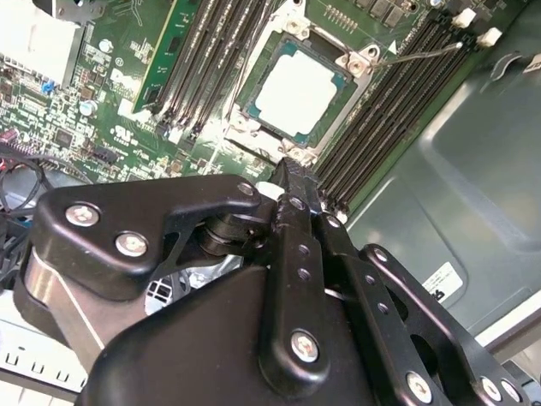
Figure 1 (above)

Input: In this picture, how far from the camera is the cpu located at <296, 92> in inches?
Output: ~8.6 in.
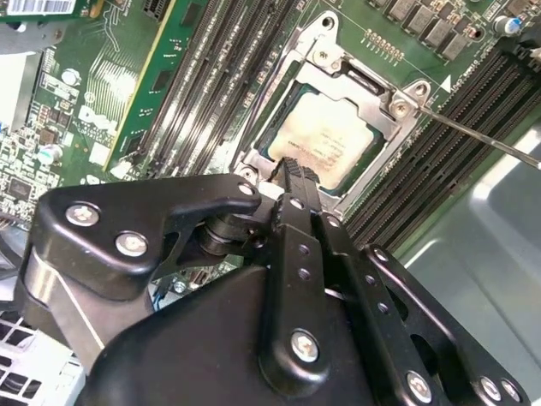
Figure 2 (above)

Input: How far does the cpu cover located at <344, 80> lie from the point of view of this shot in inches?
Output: ~6.2 in.
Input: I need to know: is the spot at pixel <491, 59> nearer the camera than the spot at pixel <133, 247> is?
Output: No.
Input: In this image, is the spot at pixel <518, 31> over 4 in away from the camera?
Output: Yes.
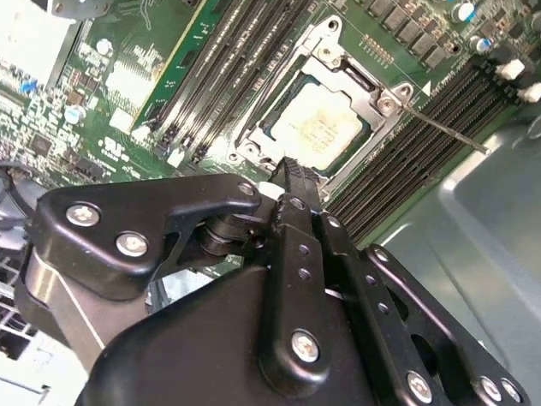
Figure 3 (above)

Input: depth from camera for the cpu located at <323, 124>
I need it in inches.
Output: ~7.8 in.
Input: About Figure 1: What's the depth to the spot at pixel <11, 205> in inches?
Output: ~10.8 in.
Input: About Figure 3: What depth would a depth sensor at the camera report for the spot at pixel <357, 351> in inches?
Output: ~3.0 in.
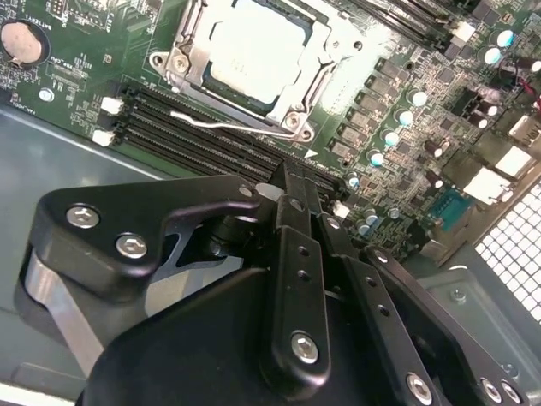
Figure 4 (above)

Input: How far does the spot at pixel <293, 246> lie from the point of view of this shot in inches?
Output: ~3.6 in.
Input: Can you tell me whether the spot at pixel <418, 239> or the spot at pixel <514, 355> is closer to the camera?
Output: The spot at pixel <514, 355>.
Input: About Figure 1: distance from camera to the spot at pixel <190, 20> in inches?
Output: ~7.8 in.
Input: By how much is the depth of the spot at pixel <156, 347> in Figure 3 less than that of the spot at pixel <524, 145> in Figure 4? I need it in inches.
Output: 5.4 in.
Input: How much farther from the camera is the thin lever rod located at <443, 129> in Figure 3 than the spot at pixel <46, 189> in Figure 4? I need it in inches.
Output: 1.6 in.
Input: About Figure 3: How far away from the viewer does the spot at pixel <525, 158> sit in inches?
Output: ~7.3 in.
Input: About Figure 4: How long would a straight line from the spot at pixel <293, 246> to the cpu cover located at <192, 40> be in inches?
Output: ~5.3 in.
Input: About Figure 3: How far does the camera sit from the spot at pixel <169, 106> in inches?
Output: ~7.7 in.
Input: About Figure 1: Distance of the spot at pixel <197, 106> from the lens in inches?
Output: ~9.1 in.
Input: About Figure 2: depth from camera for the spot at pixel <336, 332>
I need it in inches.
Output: ~3.1 in.
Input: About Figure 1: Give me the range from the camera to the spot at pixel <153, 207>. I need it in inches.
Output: ~3.3 in.
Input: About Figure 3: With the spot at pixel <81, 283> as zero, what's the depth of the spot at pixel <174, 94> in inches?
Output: ~4.9 in.
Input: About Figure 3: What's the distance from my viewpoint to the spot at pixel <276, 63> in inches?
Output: ~7.4 in.
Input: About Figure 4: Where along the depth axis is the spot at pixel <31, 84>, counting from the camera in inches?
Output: ~7.5 in.
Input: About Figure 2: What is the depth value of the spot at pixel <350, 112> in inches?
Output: ~6.5 in.
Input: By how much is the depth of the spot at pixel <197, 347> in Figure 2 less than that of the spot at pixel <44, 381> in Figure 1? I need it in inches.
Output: 8.0 in.
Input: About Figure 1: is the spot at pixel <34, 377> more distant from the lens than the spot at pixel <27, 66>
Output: Yes.
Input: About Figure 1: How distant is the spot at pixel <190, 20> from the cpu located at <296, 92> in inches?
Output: ~3.0 in.
